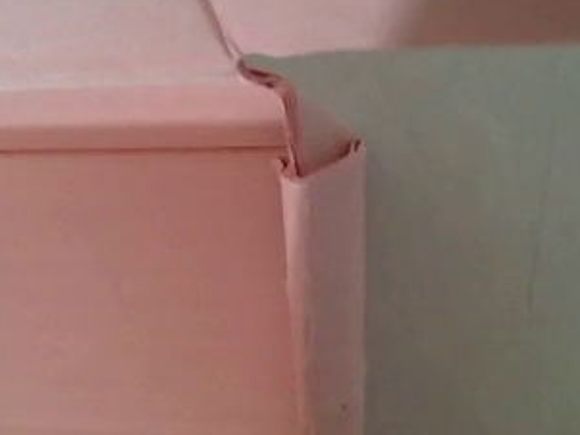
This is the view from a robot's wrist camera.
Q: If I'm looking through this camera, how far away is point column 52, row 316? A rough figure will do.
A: roughly 11 cm
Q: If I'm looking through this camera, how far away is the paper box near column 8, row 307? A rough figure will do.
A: roughly 11 cm
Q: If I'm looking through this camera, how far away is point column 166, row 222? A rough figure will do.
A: roughly 11 cm
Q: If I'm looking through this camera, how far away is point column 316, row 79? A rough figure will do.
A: roughly 10 cm
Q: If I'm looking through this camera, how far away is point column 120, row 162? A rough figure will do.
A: roughly 10 cm
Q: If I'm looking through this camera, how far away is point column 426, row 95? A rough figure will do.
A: roughly 10 cm
